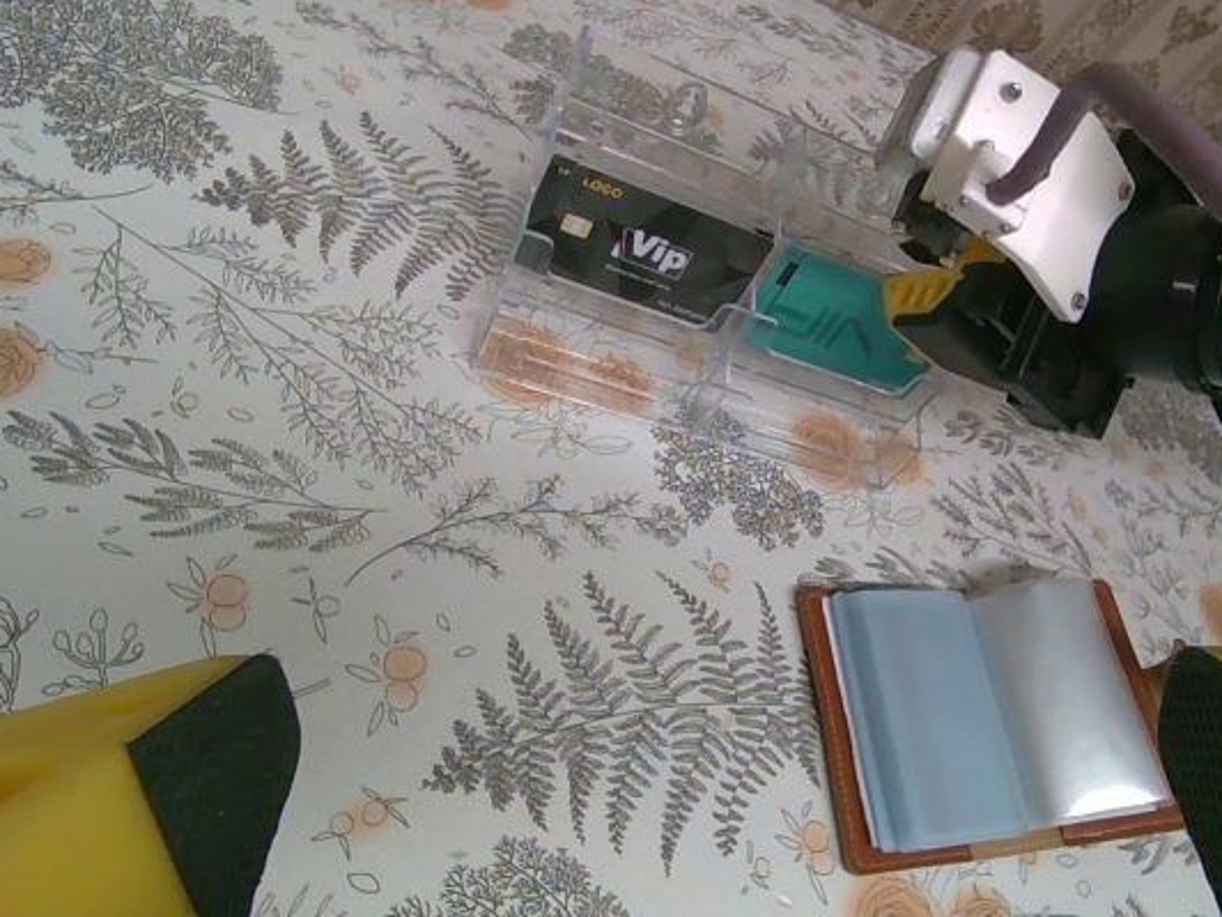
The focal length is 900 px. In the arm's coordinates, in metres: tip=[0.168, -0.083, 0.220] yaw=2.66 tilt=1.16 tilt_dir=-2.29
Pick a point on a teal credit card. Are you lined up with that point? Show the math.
Teal credit card: at (825, 306)
Going straight down, the gripper lands at: (359, 910)
Offset right in the image ≈ 0.129 m
Offset up in the image ≈ 0.216 m
Image right, in the arm's axes = (cos(yaw), sin(yaw)) = (cos(2.66), sin(2.66)) = (-0.886, 0.463)
Image up, in the arm's axes = (-sin(yaw), cos(yaw)) = (-0.463, -0.886)
Move = offset right × image right + offset up × image up = 0.129 × (-0.886, 0.463) + 0.216 × (-0.463, -0.886) = (-0.214, -0.132) m
Target = tip + move = (0.168, -0.083) + (-0.214, -0.132) = (-0.046, -0.215) m
Length of the move = √((-0.214)² + (-0.132)²) = 0.251 m
Lined up (within 0.02 m)? 0.251 ≥ 0.02, so no
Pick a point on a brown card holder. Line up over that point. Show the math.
Brown card holder: at (862, 858)
Going straight down, the gripper lands at: (359, 910)
Offset right in the image ≈ 0.165 m
Offset up in the image ≈ 0.022 m
Image right, in the arm's axes = (cos(yaw), sin(yaw)) = (cos(2.66), sin(2.66)) = (-0.886, 0.463)
Image up, in the arm's axes = (-sin(yaw), cos(yaw)) = (-0.463, -0.886)
Move = offset right × image right + offset up × image up = 0.165 × (-0.886, 0.463) + 0.022 × (-0.463, -0.886) = (-0.156, 0.057) m
Target = tip + move = (0.168, -0.083) + (-0.156, 0.057) = (0.012, -0.026) m
Length of the move = √((-0.156)² + 0.057²) = 0.166 m
Lined up before moving (within 0.02 m)? 0.166 ≥ 0.02, so no
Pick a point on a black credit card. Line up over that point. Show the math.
Black credit card: at (625, 240)
Going straight down, the gripper lands at: (359, 910)
Offset right in the image ≈ 0.042 m
Offset up in the image ≈ 0.222 m
Image right, in the arm's axes = (cos(yaw), sin(yaw)) = (cos(2.66), sin(2.66)) = (-0.886, 0.463)
Image up, in the arm's axes = (-sin(yaw), cos(yaw)) = (-0.463, -0.886)
Move = offset right × image right + offset up × image up = 0.042 × (-0.886, 0.463) + 0.222 × (-0.463, -0.886) = (-0.140, -0.177) m
Target = tip + move = (0.168, -0.083) + (-0.140, -0.177) = (0.028, -0.260) m
Length of the move = √((-0.140)² + (-0.177)²) = 0.226 m
Lined up before moving (within 0.02 m)? 0.226 ≥ 0.02, so no
